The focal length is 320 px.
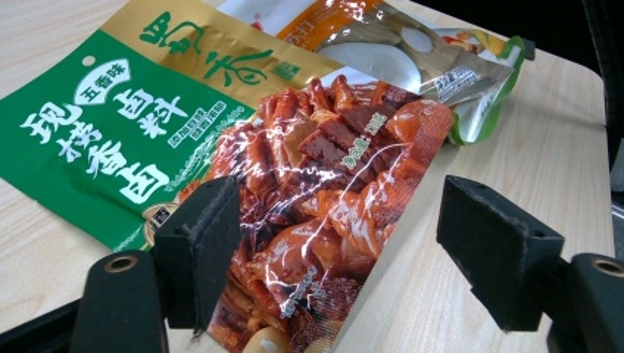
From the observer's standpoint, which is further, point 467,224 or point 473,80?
point 473,80

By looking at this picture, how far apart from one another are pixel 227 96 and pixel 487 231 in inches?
6.05

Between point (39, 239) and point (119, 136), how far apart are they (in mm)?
64

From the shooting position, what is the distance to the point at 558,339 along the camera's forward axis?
64 millimetres

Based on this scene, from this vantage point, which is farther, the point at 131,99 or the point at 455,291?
the point at 131,99

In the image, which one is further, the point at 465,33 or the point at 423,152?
the point at 465,33

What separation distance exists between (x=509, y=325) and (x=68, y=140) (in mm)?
221

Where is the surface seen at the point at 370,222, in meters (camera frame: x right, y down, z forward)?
(0.028, 0.022, 0.156)

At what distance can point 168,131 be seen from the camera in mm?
177

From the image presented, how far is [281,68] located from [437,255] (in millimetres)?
143

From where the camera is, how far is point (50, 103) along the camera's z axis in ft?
0.63

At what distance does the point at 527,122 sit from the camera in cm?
26.7

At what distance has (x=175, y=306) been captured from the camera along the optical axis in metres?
0.07

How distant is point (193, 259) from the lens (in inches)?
2.62

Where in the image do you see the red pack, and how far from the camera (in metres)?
(324, 221), 0.153 metres

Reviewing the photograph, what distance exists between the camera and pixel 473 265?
8.5 centimetres

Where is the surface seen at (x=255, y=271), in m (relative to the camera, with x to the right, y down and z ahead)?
(-0.025, 0.042, 0.142)

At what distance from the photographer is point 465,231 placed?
87 mm
